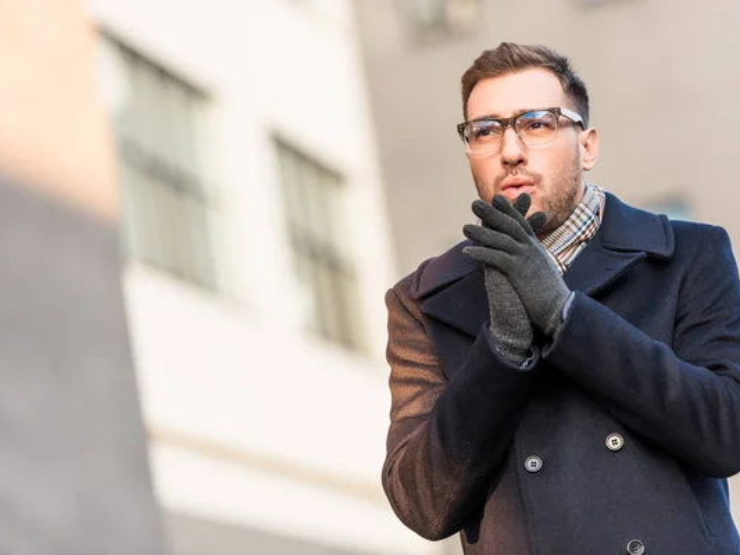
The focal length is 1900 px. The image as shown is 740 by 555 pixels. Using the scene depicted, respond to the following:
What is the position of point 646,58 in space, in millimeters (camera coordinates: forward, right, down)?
(22781, 3321, -2629)

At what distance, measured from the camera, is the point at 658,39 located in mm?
22686

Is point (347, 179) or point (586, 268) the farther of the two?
point (347, 179)

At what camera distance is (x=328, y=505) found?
56.9 ft

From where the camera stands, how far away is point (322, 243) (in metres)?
19.1

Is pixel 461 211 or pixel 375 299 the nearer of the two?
pixel 375 299

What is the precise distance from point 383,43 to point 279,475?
9281 millimetres

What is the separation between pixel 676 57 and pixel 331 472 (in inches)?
311

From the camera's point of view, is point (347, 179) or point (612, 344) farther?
point (347, 179)

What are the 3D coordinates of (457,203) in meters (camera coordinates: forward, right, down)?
(23.74, 1.09, -0.93)

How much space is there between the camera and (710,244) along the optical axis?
11.3ft

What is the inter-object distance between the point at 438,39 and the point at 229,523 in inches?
410

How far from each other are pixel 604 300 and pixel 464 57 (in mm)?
21103

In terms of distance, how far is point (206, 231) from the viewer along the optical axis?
16.5 meters

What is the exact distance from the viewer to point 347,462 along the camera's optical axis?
710 inches

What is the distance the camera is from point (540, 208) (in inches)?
133

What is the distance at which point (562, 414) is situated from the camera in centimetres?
333

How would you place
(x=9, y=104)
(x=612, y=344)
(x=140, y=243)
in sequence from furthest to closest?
(x=140, y=243), (x=9, y=104), (x=612, y=344)

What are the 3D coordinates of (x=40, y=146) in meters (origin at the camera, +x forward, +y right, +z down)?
(12.04, -2.08, -0.83)

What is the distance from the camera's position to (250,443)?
52.5ft

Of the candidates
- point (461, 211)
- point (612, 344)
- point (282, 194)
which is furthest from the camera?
point (461, 211)

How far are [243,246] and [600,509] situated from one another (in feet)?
45.3

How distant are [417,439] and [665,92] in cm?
1992
